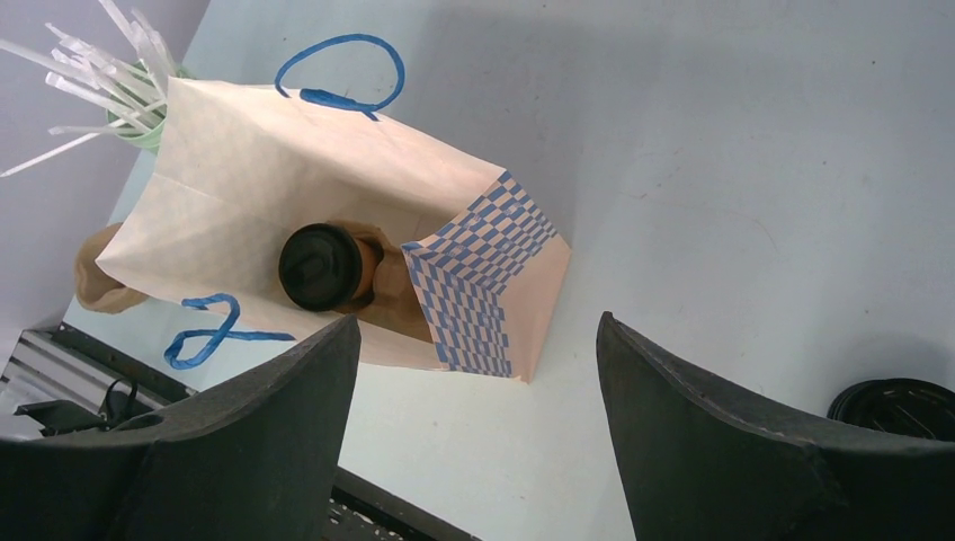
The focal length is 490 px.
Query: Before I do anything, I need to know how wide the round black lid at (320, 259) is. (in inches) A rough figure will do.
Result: 3 in
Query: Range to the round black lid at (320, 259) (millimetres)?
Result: Roughly 476 mm.
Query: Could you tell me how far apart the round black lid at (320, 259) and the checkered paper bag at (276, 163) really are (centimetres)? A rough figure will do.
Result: My estimate is 10 cm.
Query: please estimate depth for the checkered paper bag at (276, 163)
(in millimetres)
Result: The depth is 462 mm.
